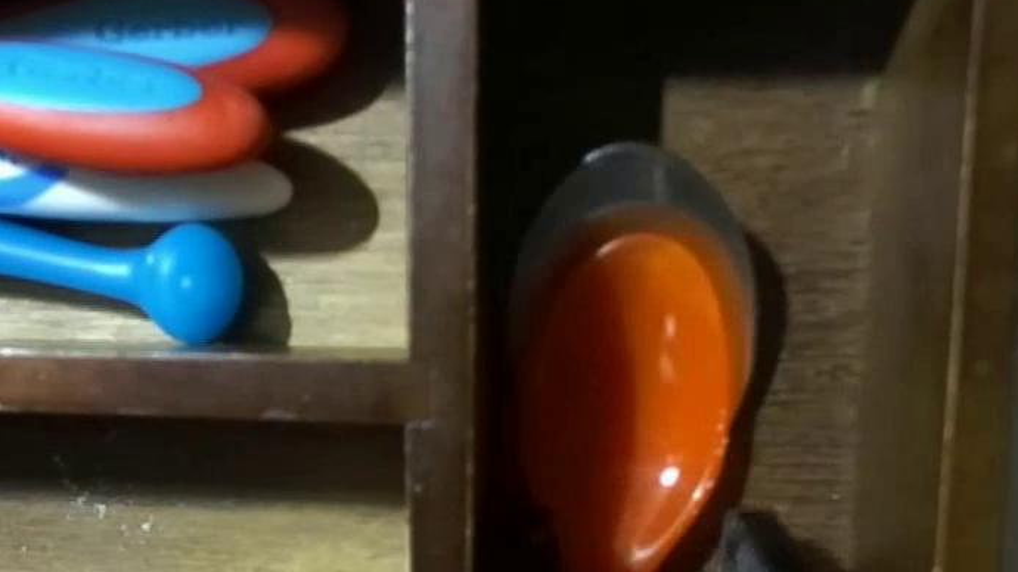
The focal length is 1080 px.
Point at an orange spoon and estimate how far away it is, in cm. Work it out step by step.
Pixel: (633, 292)
Opposite edges: (520, 423), (733, 423)
Size in pixels = 733 - 520 = 213 px
Real size ≈ 3.4 cm
Distance from the camera = focal length · real size / size in pixels = 1080 · 3.4 / 213 = 17.2 cm
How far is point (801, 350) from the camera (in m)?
0.182
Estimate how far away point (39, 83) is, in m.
0.163
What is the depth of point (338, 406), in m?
0.147
